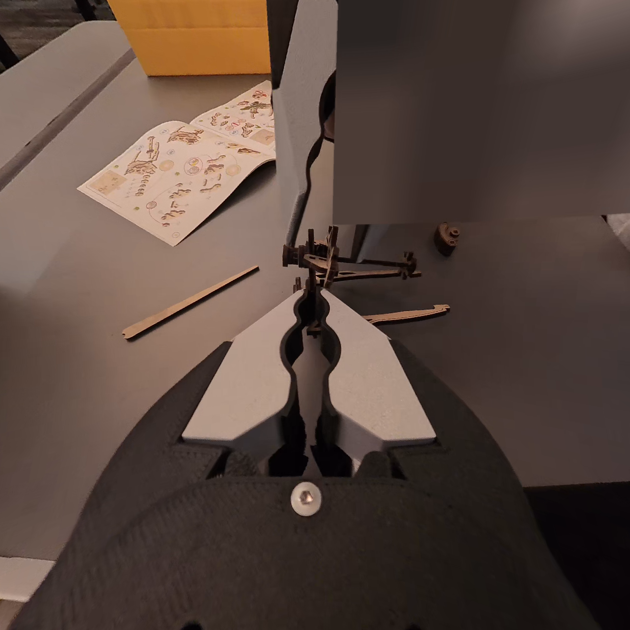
Depth estimate for pixel x=544, y=288, please. I need it in cm. 20cm
Determine whether pixel x=241, y=116 is positioned farther from the camera than pixel x=622, y=508. yes
I'd like the distance from the camera to pixel x=43, y=111. I need it in cm. 34cm
How far is pixel x=369, y=390 from where the picture was taken, in cm? 8cm
Compare pixel x=579, y=484 with pixel x=132, y=139: which one is closer to the camera? pixel x=579, y=484
need distance pixel x=241, y=116 to pixel x=43, y=111
I need it in cm. 26cm
